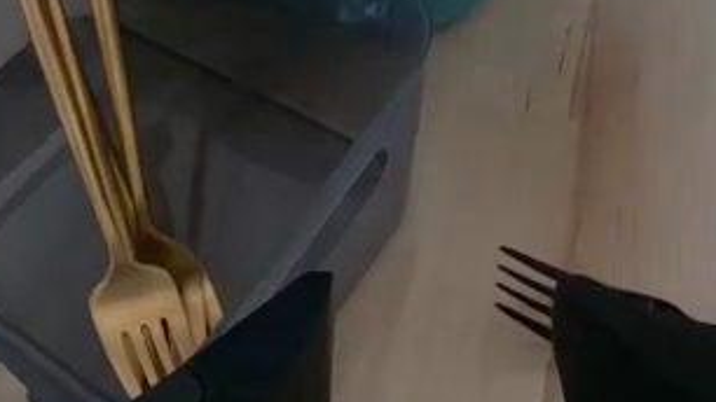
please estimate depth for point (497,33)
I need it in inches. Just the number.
11.6
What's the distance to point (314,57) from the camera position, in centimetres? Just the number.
25.9
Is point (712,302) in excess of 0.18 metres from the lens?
Yes.
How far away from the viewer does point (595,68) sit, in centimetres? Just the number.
28.1
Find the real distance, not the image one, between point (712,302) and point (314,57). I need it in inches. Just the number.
5.9
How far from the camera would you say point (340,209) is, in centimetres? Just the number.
19.7
